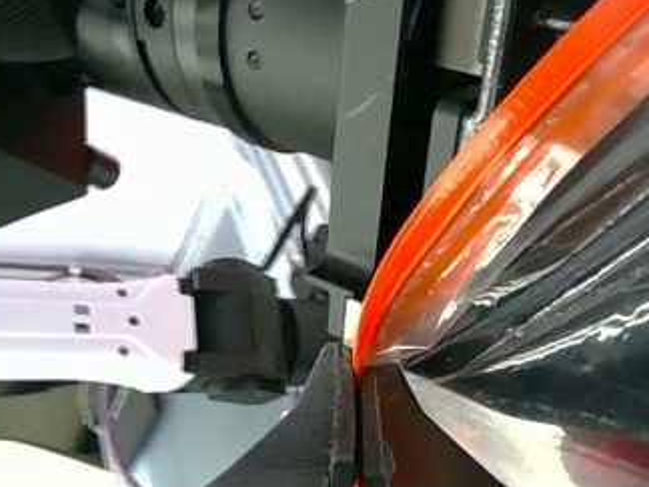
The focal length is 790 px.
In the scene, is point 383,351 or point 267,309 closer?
point 383,351

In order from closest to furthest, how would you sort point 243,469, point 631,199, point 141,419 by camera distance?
point 243,469, point 631,199, point 141,419

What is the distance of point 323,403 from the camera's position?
0.359 feet

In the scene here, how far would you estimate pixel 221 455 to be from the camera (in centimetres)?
75.7

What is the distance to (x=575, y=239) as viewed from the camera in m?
0.117

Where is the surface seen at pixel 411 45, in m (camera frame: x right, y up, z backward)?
(0.013, 0.030, -0.118)

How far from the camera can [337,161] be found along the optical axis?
0.130 m

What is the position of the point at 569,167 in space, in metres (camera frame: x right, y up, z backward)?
(0.035, 0.011, -0.110)

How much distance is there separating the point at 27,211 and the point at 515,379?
0.473ft

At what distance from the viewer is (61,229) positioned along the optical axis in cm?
81.4

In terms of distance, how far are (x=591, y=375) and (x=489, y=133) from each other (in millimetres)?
44

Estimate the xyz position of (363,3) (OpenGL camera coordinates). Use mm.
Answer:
(6, 35, -116)

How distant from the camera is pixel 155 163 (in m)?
0.803

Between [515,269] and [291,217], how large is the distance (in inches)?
21.19

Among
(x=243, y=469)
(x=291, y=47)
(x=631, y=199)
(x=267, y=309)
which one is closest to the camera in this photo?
(x=243, y=469)

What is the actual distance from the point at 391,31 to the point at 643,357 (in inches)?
2.49

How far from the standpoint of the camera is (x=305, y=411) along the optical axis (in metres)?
0.107

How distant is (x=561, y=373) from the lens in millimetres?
124

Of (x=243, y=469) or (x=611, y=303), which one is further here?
(x=611, y=303)

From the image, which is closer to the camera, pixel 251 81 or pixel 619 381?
pixel 619 381

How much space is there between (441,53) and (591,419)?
6.3 centimetres

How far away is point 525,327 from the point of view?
125 millimetres

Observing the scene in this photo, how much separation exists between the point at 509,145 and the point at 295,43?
4.8 centimetres
